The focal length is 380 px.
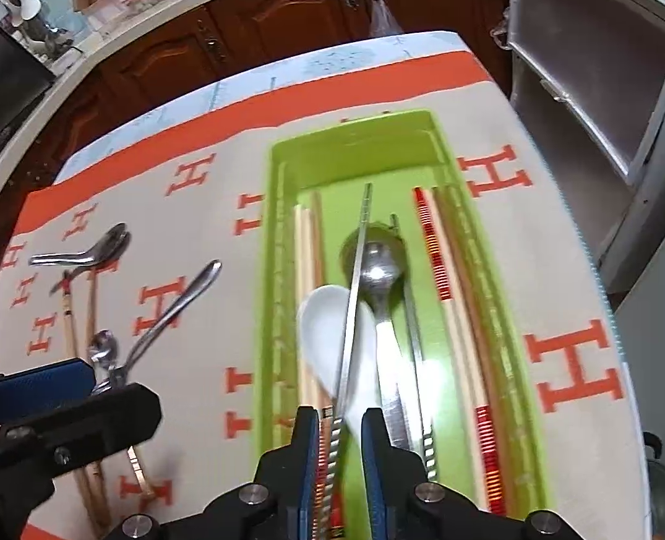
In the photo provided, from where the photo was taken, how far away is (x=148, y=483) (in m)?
0.19

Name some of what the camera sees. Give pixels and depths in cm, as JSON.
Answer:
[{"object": "green tray", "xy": [518, 350], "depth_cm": 14.1}]

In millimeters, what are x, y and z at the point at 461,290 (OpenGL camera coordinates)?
(73, -10, -207)

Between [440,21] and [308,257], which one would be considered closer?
[308,257]

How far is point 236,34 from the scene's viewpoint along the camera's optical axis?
83.6 cm

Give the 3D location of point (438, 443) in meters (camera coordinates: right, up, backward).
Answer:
(0.053, -0.084, -0.167)

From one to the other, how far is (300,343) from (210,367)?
7.6cm

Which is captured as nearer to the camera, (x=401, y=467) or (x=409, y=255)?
(x=401, y=467)

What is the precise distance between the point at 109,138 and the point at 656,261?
947mm

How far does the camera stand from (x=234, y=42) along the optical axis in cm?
85.3

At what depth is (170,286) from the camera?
0.28 m

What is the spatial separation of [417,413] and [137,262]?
0.27 metres

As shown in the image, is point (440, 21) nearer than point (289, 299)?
No

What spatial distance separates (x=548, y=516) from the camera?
59 mm

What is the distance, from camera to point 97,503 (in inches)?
7.54

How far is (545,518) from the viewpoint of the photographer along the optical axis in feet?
0.19

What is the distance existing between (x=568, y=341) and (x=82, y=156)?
0.72 metres

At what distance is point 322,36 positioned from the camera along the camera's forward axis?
0.87 m
